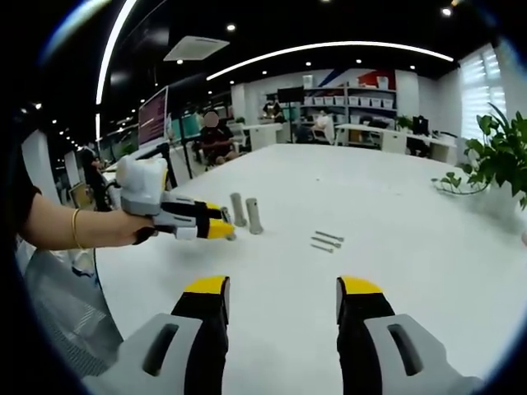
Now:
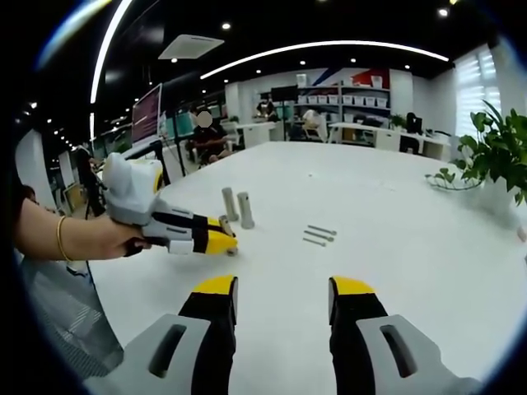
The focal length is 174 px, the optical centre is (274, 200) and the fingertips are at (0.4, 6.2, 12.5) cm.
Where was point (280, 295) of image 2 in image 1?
[286, 298]
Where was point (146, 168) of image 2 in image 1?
[154, 166]
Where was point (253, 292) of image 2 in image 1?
[258, 294]
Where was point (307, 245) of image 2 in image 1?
[314, 251]
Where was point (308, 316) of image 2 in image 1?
[313, 318]
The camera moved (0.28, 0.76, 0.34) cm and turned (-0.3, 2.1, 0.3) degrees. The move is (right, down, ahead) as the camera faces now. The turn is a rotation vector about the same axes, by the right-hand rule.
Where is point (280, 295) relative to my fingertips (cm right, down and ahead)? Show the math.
In image 1: (286, 298)
Lens distortion: too large to triangulate
Depth ≈ 18.7 cm
Right of the camera ≈ 0.7 cm
Down from the camera ≈ 11.4 cm
Offset = (right, down, depth) − fingertips = (0.7, 11.4, 18.7) − (0.4, 6.2, 12.5) = (0.3, 5.2, 6.2) cm
Would closing now pinch that exact spot? no
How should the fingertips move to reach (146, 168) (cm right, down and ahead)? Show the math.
In image 1: (154, 166)
Lens distortion: too large to triangulate
Depth ≈ 14.7 cm
Right of the camera ≈ -13.8 cm
Down from the camera ≈ -3.4 cm
Offset = (right, down, depth) − fingertips = (-13.8, -3.4, 14.7) − (0.4, 6.2, 12.5) = (-14.2, -9.6, 2.2) cm
Would closing now pinch that exact spot? no
